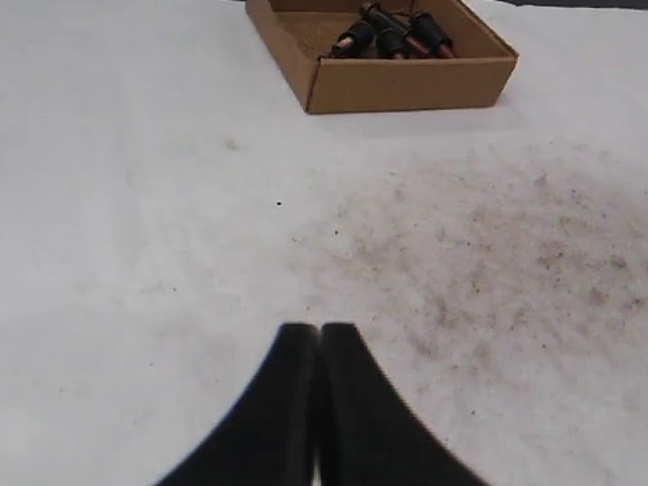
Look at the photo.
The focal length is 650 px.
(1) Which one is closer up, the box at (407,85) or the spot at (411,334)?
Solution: That would be the spot at (411,334).
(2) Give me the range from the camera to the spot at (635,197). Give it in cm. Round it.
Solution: I'd say 43 cm.
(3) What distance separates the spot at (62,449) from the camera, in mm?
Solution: The camera is 233 mm from the spot at (62,449).
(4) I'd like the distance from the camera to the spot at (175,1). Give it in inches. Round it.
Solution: 19 in or so.
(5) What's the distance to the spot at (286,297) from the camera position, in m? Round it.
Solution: 0.30 m, roughly.
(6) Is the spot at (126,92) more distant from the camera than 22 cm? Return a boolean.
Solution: true
